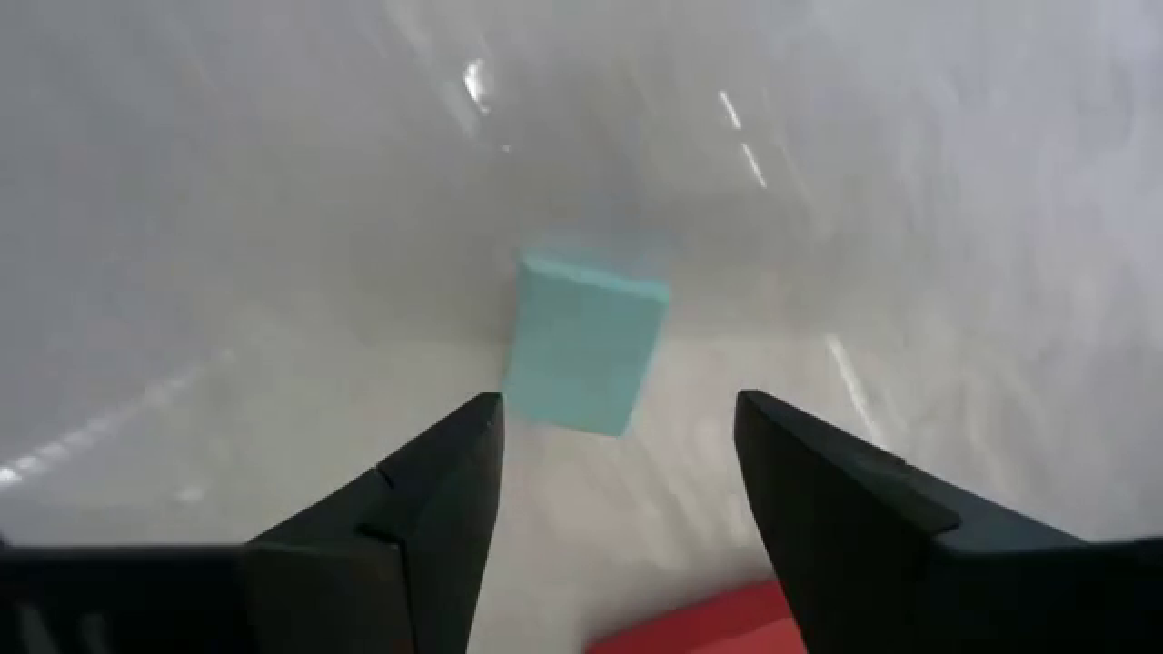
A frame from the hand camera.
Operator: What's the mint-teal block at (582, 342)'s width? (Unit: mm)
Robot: 30
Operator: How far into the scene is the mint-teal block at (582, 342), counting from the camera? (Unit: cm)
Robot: 13.2
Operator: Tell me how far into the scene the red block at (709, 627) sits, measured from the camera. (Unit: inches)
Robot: 6.0
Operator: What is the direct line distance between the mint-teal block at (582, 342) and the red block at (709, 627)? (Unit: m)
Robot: 0.083
